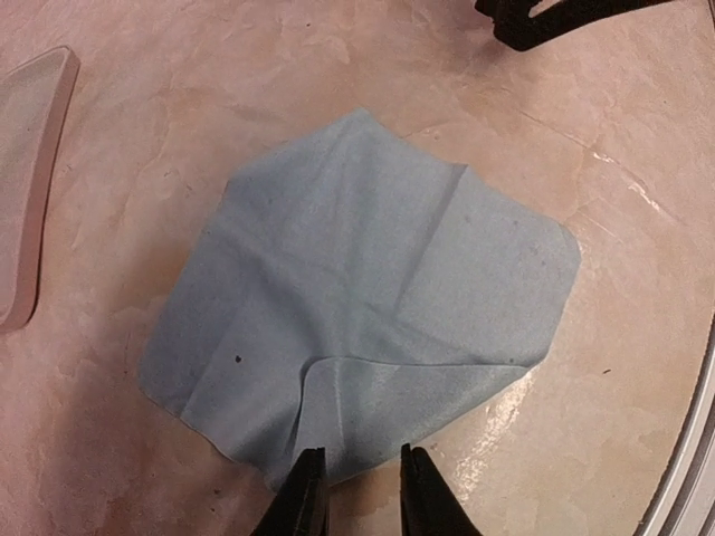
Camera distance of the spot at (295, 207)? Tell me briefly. Roughly 14.2 cm.
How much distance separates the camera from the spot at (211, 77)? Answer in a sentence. The depth is 16.0 cm.
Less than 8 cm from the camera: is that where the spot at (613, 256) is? no
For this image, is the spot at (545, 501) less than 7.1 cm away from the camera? no
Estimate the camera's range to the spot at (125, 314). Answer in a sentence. That's 13.4 cm.
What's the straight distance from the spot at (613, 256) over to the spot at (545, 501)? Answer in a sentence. I'd say 9.7 cm.
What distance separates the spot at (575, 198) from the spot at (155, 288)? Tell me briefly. Estimated: 16.8 cm.
